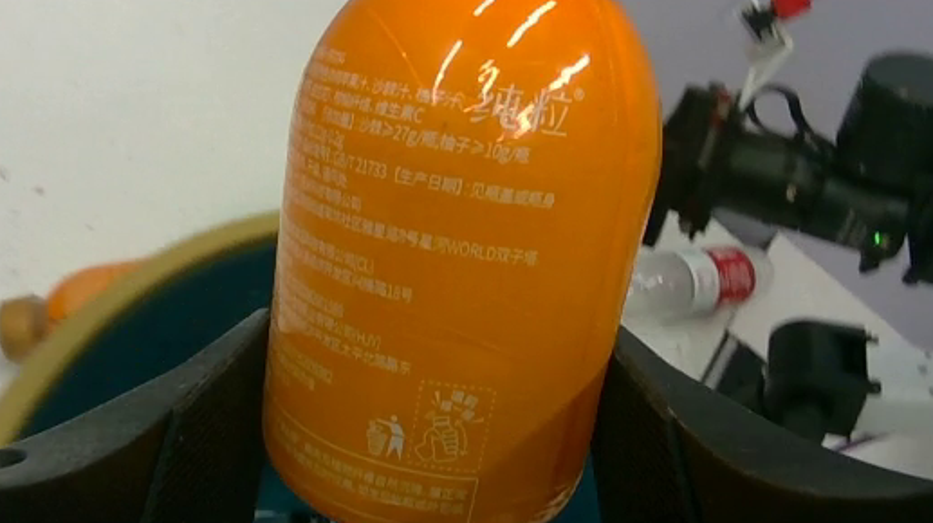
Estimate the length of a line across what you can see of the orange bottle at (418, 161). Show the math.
Actual size ~ 5.7 cm
Edge pixels: (290, 147), (656, 187)
Size in pixels = sqrt((656 - 290)**2 + (187 - 147)**2) = 368 px
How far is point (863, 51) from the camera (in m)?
0.683
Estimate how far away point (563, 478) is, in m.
0.116
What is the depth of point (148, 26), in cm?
64.1
